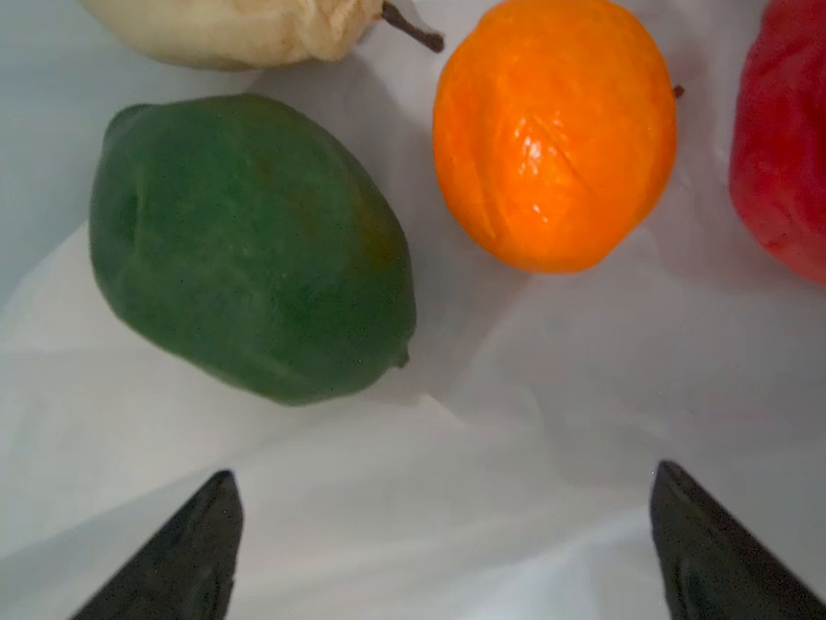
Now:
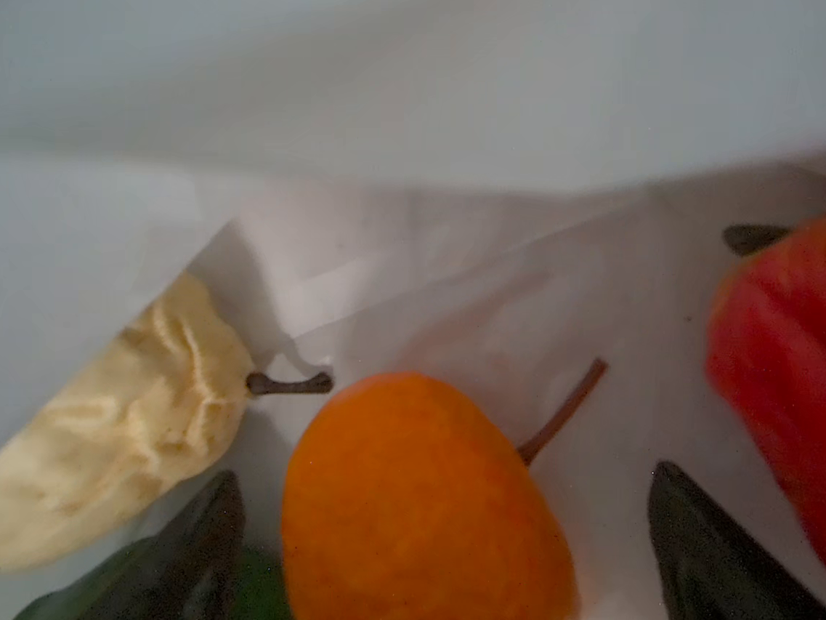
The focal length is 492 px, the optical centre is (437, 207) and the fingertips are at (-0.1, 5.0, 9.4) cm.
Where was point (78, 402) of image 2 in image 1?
out of view
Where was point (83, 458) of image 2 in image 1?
out of view
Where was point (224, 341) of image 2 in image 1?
out of view
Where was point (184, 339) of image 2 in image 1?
out of view
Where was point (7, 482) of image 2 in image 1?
out of view
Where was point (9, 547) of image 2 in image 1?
[178, 12]
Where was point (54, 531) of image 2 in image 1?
[220, 18]
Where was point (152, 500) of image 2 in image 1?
[282, 58]
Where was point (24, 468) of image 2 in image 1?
out of view
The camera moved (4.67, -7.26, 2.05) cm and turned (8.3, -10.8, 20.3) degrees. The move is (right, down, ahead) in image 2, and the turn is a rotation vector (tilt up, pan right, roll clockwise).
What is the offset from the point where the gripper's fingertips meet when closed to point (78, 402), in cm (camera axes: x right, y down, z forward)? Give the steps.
Same point in image 1: out of view, so can't triangulate
Estimated depth: about 10.7 cm
Right of the camera: about -7.9 cm
Down from the camera: about 4.0 cm
From the fingertips = (right, down, depth) - fingertips = (-7.9, 4.0, 10.7) - (-0.1, 5.0, 9.4) = (-7.8, -1.0, 1.3) cm
Between the fingers? no
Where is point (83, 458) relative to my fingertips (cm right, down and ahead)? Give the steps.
Same point in image 1: out of view, so can't triangulate
Estimated depth: about 10.6 cm
Right of the camera: about -7.7 cm
Down from the camera: about 5.1 cm
From the fingertips = (right, down, depth) - fingertips = (-7.7, 5.1, 10.6) - (-0.1, 5.0, 9.4) = (-7.6, 0.1, 1.2) cm
Between the fingers? no
